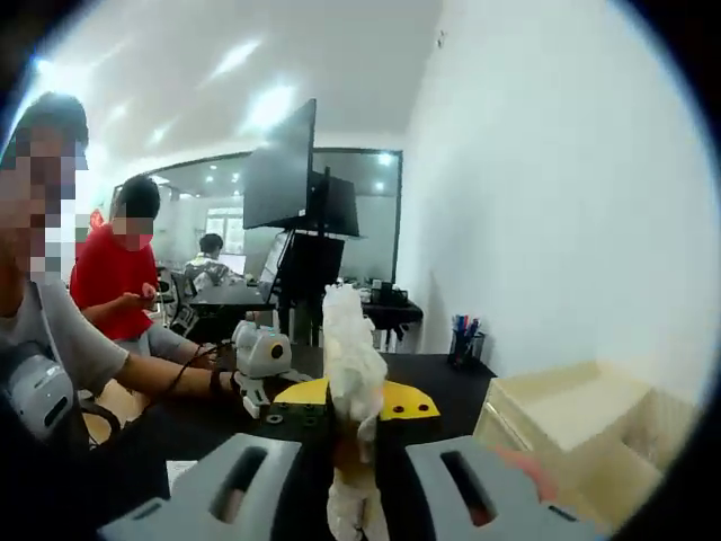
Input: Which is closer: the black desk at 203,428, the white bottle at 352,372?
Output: white bottle
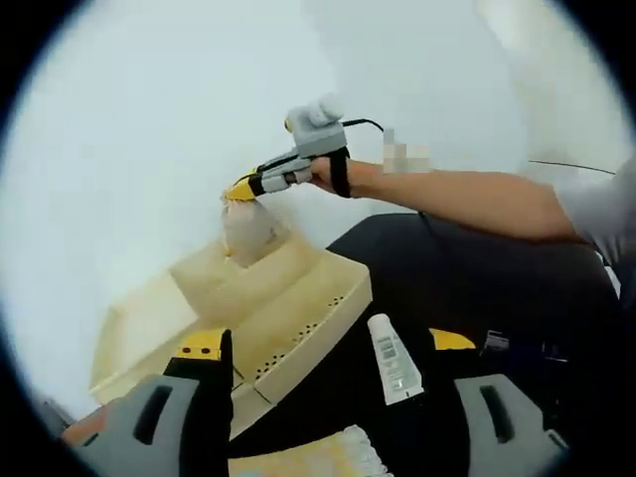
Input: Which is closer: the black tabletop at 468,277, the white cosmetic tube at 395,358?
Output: white cosmetic tube
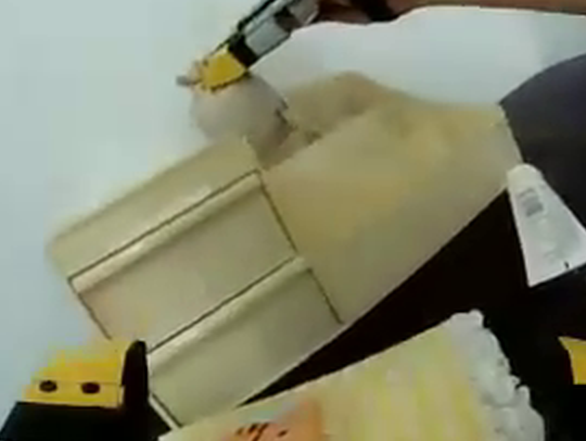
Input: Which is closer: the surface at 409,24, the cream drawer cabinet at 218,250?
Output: cream drawer cabinet at 218,250
